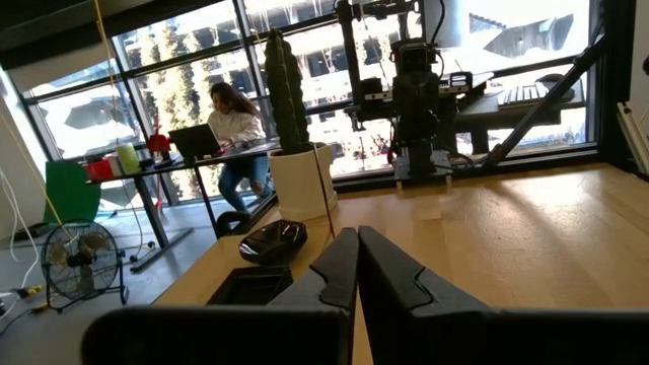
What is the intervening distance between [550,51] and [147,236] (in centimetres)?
373.9

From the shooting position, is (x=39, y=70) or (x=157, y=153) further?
(x=39, y=70)

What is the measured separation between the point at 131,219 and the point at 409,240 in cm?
351.0

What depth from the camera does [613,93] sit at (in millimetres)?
611

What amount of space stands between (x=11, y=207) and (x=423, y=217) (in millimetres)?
4448

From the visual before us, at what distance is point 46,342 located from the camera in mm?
1745

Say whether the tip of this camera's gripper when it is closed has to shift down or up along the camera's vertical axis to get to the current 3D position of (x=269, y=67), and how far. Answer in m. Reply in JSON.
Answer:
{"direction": "up", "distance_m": 0.238}

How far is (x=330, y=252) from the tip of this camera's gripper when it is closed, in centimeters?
2.9

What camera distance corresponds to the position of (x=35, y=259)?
9.623 feet

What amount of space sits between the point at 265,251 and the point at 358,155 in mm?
2783

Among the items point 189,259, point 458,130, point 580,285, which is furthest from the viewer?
point 189,259

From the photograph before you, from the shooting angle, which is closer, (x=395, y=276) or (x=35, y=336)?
(x=395, y=276)

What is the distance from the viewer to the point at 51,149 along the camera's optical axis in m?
3.67

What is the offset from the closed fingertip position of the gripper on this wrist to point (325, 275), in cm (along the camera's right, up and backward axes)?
(-1.1, 0.0, 4.0)

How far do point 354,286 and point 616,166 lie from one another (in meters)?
0.79

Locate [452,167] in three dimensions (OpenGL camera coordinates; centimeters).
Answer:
(28.0, 4.0, -73.2)

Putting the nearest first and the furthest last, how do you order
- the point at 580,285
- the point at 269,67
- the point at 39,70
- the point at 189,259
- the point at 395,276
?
1. the point at 395,276
2. the point at 580,285
3. the point at 269,67
4. the point at 189,259
5. the point at 39,70

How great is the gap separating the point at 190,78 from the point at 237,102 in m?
0.98

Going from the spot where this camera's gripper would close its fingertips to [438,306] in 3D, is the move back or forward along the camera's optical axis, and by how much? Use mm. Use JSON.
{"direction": "back", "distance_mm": 53}

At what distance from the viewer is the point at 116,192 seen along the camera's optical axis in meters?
3.43

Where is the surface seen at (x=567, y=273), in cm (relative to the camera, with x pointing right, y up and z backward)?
(26.7, -9.7, -36.1)

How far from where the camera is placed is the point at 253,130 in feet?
8.27

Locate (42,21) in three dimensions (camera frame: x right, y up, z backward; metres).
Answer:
(-2.611, 1.499, -2.974)

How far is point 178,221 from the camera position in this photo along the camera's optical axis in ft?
10.54

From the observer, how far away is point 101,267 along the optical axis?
2157 millimetres

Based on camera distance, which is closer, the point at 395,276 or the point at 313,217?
the point at 395,276

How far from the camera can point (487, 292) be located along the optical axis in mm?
357
